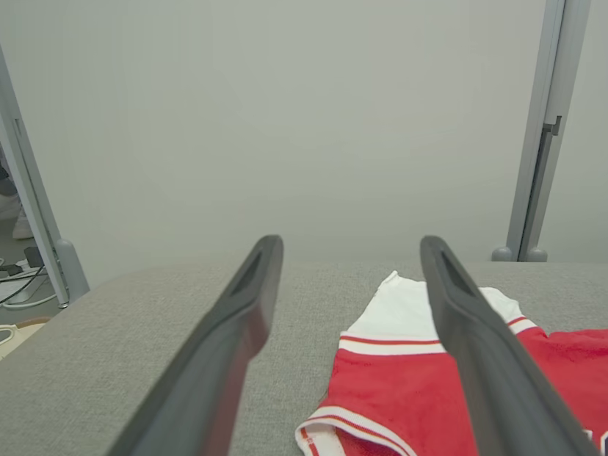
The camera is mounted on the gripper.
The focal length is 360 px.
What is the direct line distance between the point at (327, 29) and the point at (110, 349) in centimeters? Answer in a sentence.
In the real scene, the point at (327, 29) and the point at (110, 349) are separated by 55.6 centimetres, point to point.

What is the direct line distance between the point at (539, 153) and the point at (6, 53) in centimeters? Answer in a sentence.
In the real scene, the point at (539, 153) and the point at (6, 53) are separated by 104.1 centimetres, point to point.

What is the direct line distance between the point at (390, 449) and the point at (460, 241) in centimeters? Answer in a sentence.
In the real scene, the point at (390, 449) and the point at (460, 241) are separated by 57.4 centimetres, point to point.

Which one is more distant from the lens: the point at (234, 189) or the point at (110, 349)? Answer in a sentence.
As for the point at (234, 189) and the point at (110, 349), the farther away is the point at (234, 189).

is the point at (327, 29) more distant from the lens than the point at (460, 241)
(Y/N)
N

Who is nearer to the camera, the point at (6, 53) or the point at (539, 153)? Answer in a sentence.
Comparing the point at (6, 53) and the point at (539, 153), the smaller distance from the camera belongs to the point at (539, 153).

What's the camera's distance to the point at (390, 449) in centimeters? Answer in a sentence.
As far as I can tell, the point at (390, 449) is 21.3 centimetres from the camera.

